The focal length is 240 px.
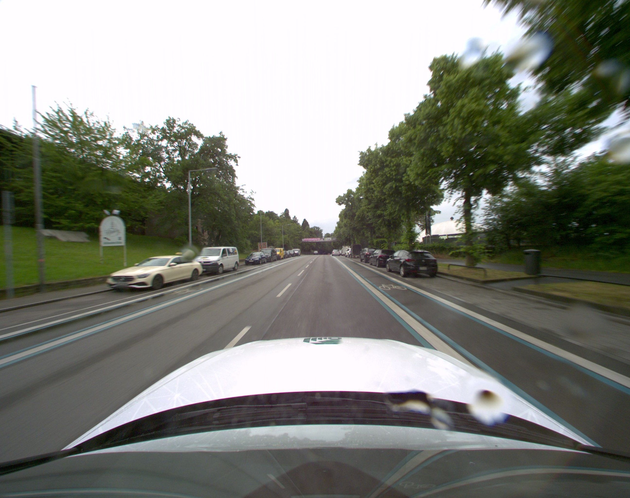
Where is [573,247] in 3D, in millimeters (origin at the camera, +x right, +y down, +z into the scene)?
(14418, 23, 13375)

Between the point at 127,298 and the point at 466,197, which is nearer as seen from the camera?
the point at 127,298

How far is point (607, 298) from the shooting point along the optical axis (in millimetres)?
5497

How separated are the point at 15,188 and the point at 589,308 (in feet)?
120

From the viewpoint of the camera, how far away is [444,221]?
121 feet

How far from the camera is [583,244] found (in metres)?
13.2

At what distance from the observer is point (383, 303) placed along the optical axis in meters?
6.33

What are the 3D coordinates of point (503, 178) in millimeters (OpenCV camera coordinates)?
(8719, -3219, 11202)

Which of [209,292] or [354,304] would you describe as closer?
[354,304]

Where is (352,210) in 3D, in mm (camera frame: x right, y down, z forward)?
(4904, -5508, 35154)

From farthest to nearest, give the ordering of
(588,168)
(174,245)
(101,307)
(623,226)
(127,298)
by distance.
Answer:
1. (174,245)
2. (588,168)
3. (623,226)
4. (127,298)
5. (101,307)

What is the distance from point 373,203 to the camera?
2754cm

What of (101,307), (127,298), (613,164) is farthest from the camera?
(613,164)

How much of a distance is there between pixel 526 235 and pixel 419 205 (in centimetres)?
774

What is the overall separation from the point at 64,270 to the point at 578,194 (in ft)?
86.4

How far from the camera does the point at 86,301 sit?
26.5ft

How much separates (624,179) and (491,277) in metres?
8.77

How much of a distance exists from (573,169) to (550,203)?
1883 millimetres

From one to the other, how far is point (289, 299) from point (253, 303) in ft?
3.52

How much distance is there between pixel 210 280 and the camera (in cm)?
1330

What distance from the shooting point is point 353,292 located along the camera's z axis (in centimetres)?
813

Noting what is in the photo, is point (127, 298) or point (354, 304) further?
point (127, 298)

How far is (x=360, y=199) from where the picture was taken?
36.6m
